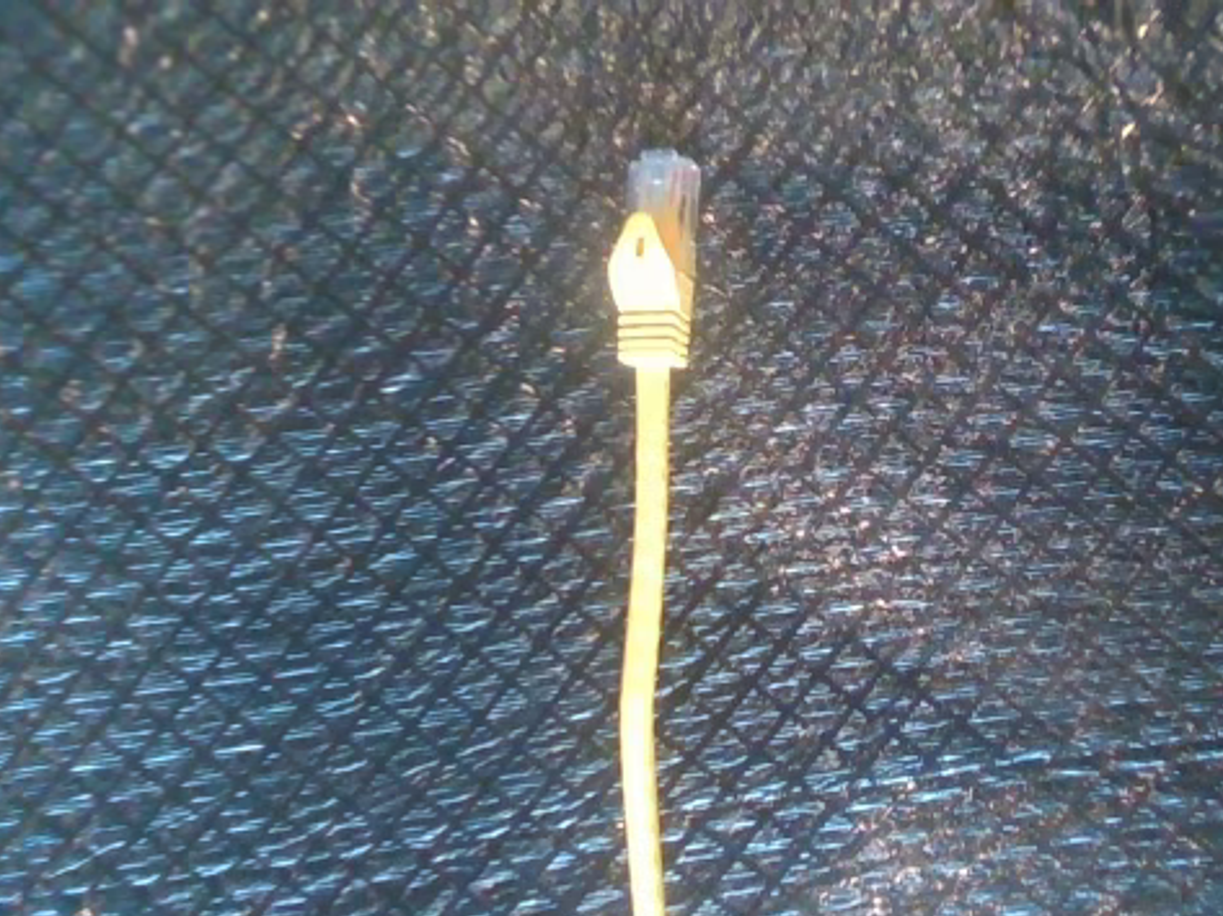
Input: Please estimate the real-world length of the plug, taking its longest visible dimension.
Output: 4.0 centimetres
Input: I'm curious how wide the plug is.
Output: 1.5 centimetres
Input: In this picture, how far from the camera is the plug?
Output: 27.6 centimetres
